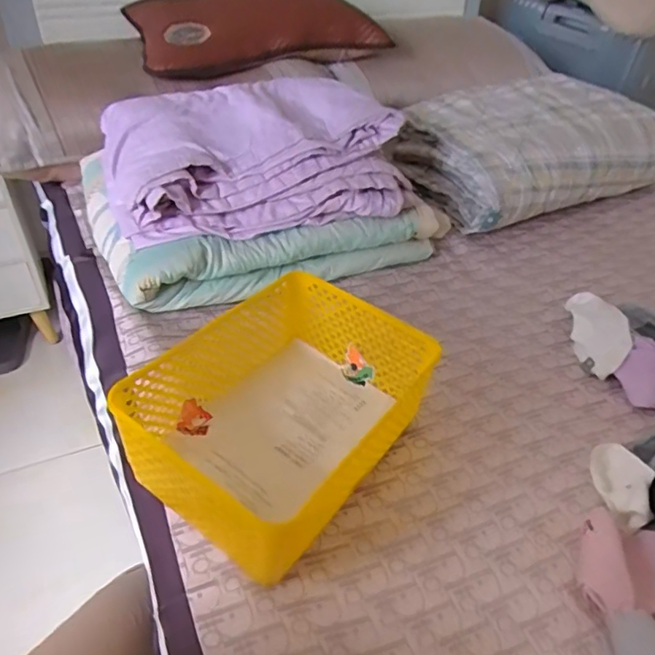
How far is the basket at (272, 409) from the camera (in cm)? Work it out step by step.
Edges: (369, 303), (184, 521)
Actual size: about 29.5 cm
Size in the image = sqrt((369 - 184)^2 + (521 - 303)^2) = 286 px
Focal length: about 550 px
Distance = focal length * actual size / size in the image = 550 * 29.5 / 286 = 56.7 cm
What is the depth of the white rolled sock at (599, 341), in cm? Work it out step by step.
Edges: (583, 291), (604, 379)
Actual size: about 12.1 cm
Size in the image = sqrt((604 - 583)^2 + (379 - 291)^2) = 90 px
Distance = focal length * actual size / size in the image = 550 * 12.1 / 90 = 73.9 cm
